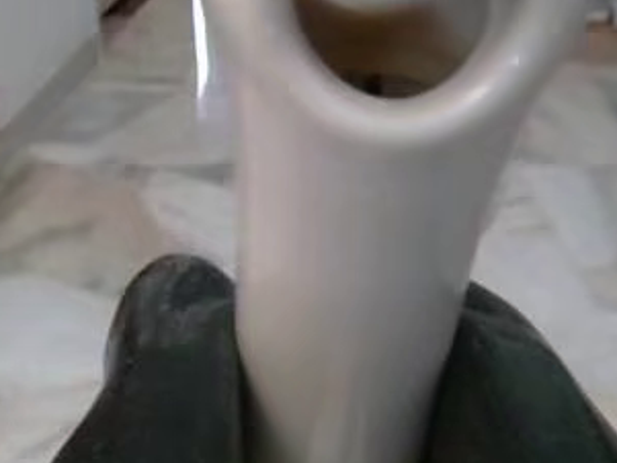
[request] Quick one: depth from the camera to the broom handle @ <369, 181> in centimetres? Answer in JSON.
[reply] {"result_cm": 6.2}
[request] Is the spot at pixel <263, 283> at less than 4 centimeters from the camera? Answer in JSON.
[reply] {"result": false}
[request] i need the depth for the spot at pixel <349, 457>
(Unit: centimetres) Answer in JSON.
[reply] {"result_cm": 8.1}
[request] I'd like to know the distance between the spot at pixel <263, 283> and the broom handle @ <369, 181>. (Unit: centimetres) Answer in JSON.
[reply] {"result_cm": 1.5}
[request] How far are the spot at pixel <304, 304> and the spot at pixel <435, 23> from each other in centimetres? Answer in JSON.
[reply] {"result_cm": 2.5}
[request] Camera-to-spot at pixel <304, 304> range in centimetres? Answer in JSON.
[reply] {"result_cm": 7.0}
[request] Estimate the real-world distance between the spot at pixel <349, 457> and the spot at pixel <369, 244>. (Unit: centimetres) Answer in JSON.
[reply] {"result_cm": 2.6}
